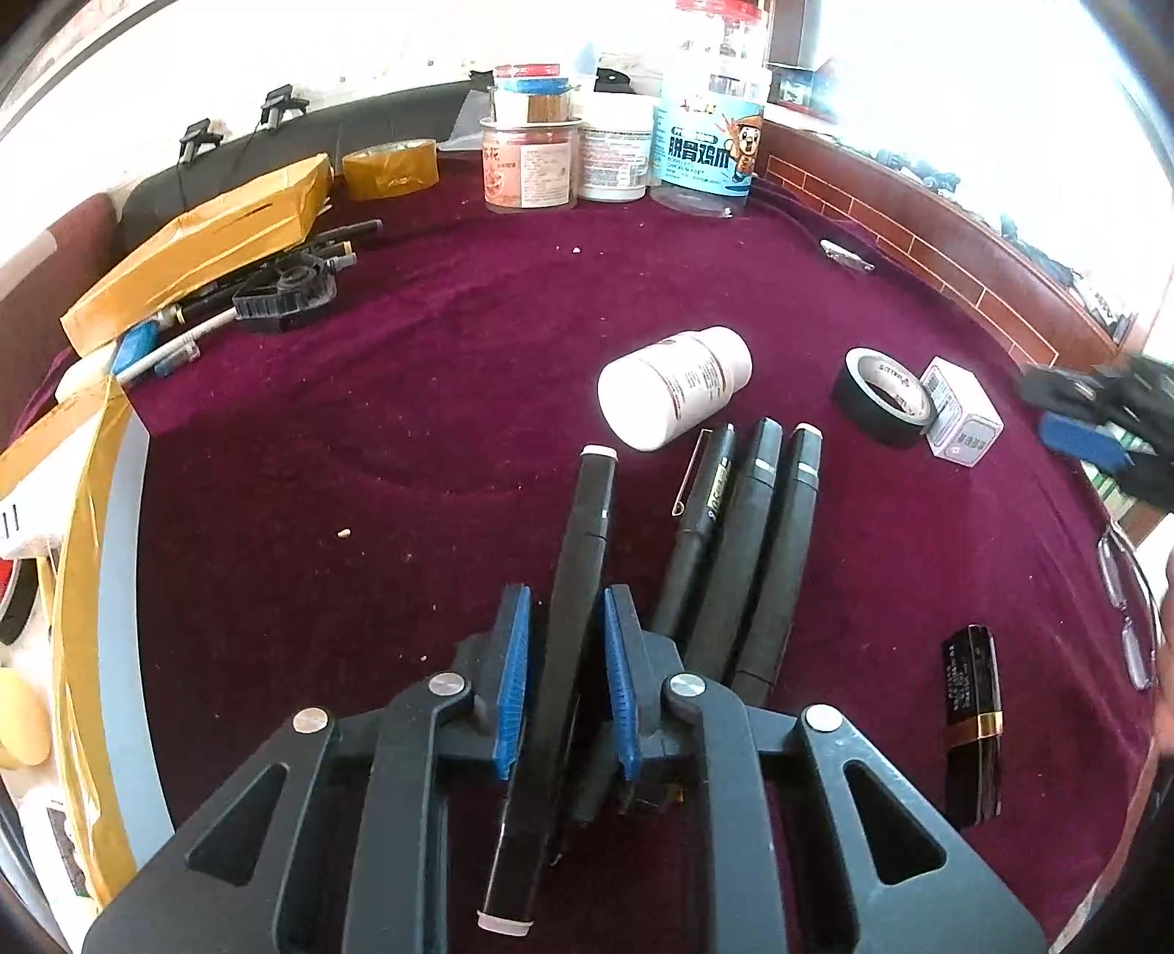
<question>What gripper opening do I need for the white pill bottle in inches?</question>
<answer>1.3</answer>
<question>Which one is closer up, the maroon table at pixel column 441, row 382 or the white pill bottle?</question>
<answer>white pill bottle</answer>
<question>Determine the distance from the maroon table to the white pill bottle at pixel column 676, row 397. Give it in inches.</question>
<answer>3.9</answer>
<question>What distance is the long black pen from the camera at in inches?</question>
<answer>4.2</answer>
